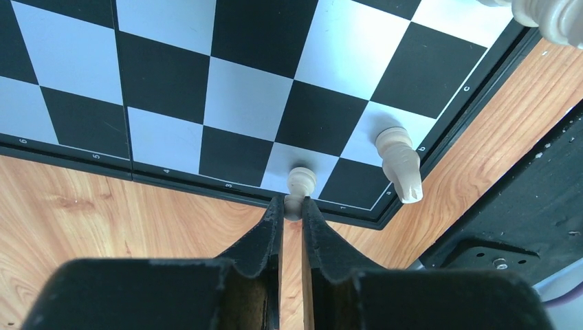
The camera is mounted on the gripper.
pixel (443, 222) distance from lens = 228 mm
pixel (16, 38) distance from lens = 117 mm
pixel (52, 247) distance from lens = 262 mm
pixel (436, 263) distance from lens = 267 mm
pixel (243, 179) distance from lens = 170 mm
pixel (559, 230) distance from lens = 226 mm
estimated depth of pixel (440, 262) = 267 mm
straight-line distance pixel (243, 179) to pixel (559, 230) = 242 mm
